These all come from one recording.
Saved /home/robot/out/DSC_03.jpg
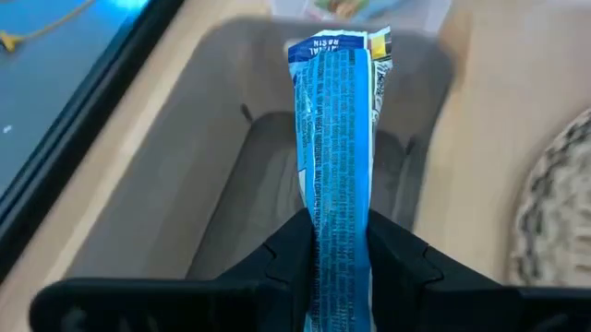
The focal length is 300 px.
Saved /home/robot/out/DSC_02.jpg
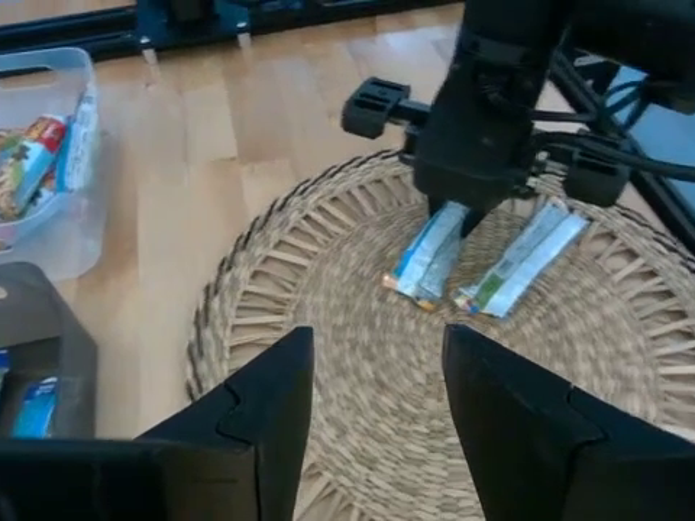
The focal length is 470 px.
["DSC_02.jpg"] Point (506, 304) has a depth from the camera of 0.324 m.
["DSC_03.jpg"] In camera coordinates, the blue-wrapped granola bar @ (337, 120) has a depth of 0.095 m.
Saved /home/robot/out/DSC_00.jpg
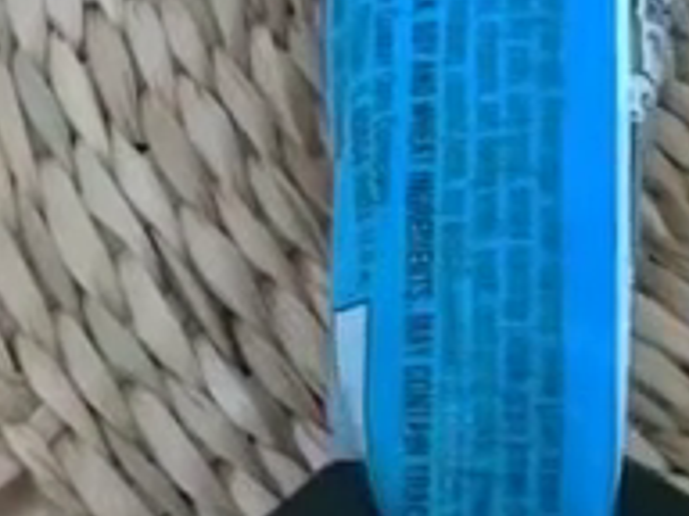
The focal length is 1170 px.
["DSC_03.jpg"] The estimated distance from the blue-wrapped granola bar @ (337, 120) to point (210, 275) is 0.143 m.
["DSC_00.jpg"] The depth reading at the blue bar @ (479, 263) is 0.098 m.
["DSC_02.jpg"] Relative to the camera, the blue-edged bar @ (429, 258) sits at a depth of 0.349 m.
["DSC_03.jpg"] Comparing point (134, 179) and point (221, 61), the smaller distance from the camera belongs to point (134, 179).
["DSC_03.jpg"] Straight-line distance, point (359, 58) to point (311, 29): 0.084 m.
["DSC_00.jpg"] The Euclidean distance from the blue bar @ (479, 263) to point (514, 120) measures 0.013 m.
